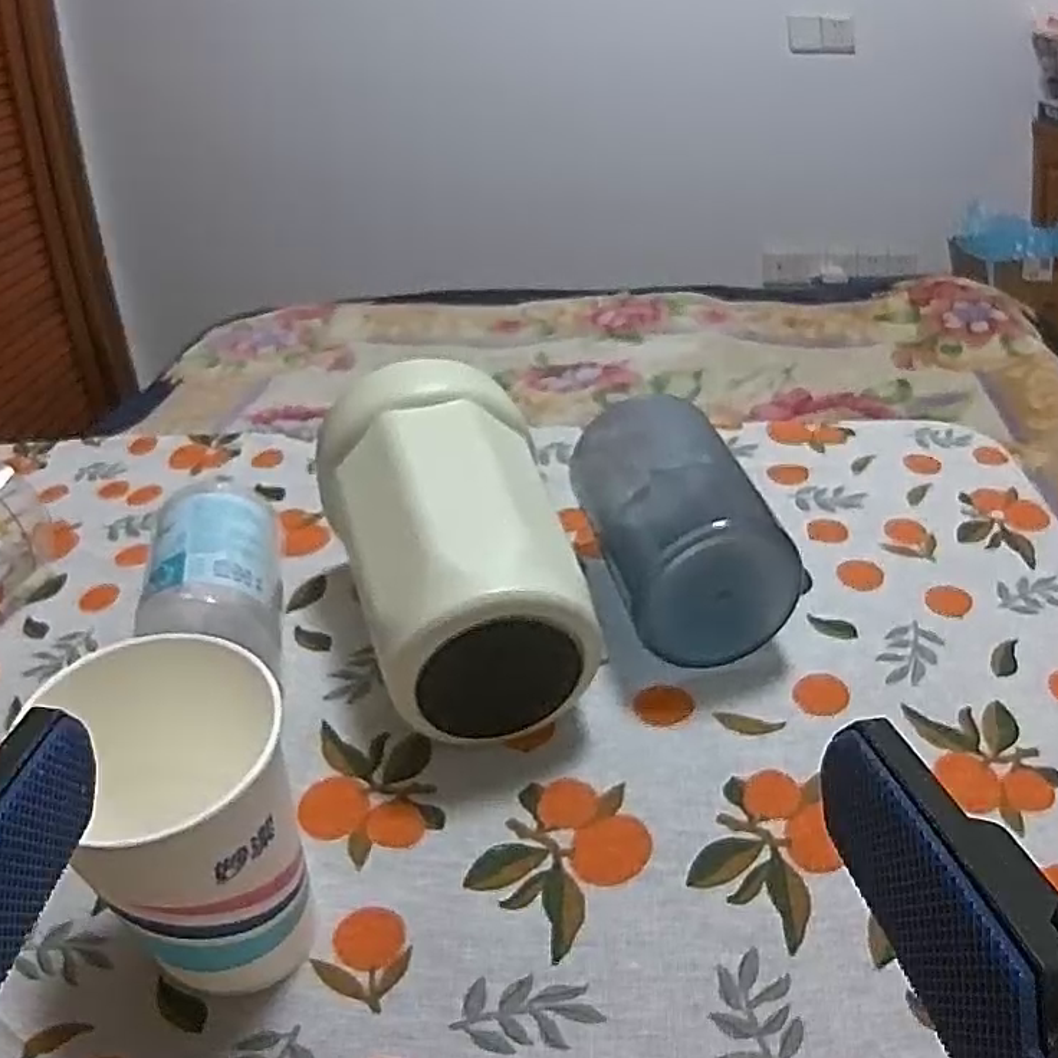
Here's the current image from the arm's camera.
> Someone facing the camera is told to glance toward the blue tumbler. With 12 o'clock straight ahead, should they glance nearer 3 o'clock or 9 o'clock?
9 o'clock
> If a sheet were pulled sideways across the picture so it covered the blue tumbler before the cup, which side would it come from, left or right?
right
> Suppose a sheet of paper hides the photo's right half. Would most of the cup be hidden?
no
